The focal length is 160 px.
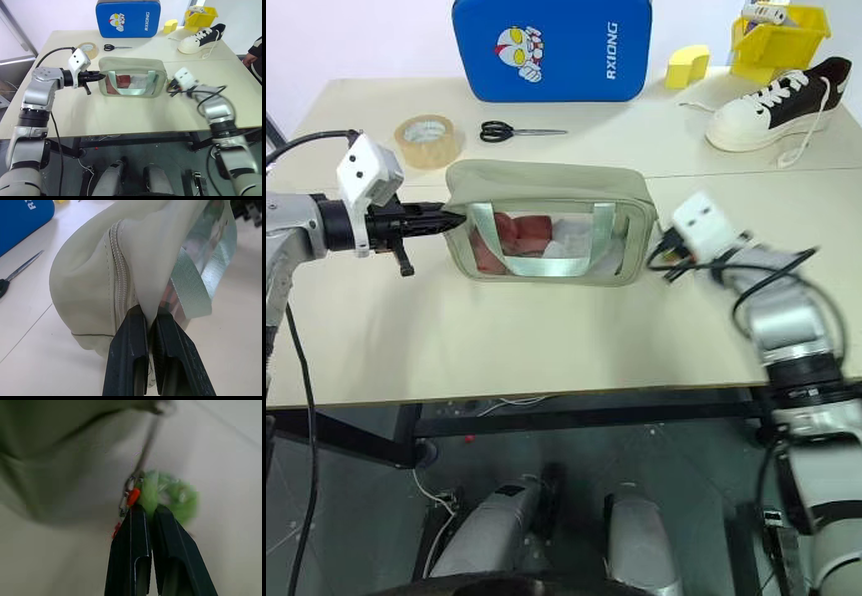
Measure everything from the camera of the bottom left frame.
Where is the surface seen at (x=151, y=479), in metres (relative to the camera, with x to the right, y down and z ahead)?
(0.013, -0.010, 0.091)

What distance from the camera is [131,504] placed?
8.8 centimetres

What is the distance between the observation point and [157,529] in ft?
0.234

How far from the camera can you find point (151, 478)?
9.1 cm

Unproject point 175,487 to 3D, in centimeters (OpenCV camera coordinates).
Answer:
(3.5, -0.8, 12.1)

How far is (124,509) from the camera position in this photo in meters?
0.100

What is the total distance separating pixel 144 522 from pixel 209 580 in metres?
0.032

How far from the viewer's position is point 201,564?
2.33 inches

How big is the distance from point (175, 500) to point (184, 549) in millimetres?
58

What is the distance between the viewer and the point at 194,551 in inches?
2.46

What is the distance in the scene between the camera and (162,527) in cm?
6.9

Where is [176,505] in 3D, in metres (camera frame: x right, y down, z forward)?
(0.034, 0.005, 0.115)

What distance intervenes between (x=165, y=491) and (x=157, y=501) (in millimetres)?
30

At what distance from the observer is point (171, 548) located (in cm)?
6.1

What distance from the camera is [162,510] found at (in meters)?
0.081

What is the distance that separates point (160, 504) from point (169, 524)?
1.9 centimetres
